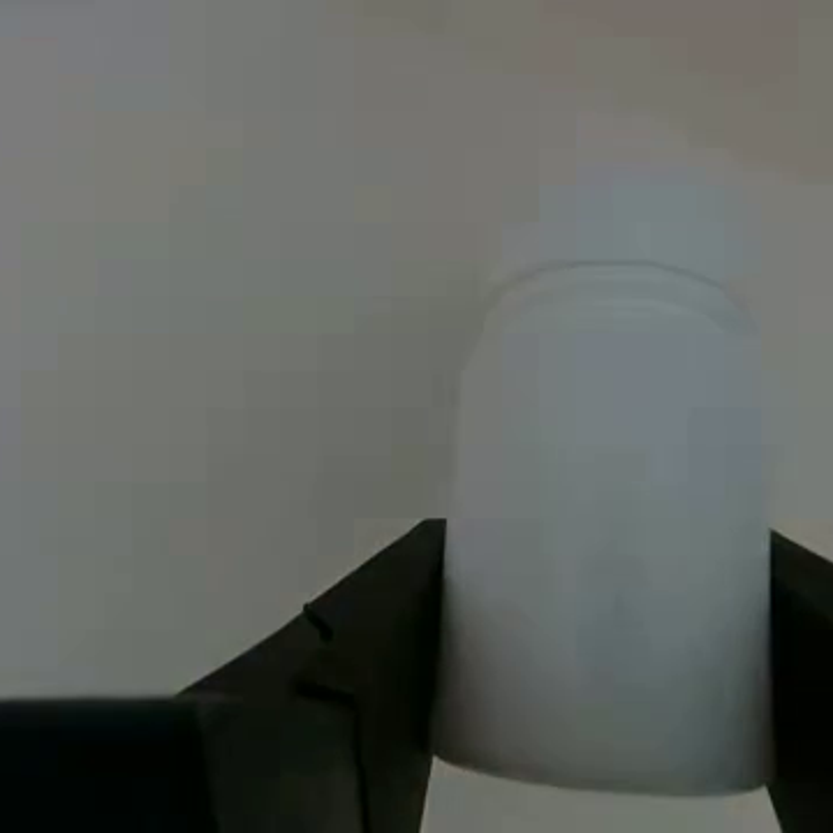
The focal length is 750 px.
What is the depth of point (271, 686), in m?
0.060
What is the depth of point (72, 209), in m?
0.126
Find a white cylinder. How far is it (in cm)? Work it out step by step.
Position in the image: (602, 686)
Endpoints: (599, 787), (632, 262)
Span in the image = √((632 − 599)² + (787 − 262)²) = 526 px
True span ≈ 5.8 cm
Depth = focal length × true span / span in the image = 750 × 5.8 / 526 = 8.3 cm
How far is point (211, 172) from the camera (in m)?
0.130
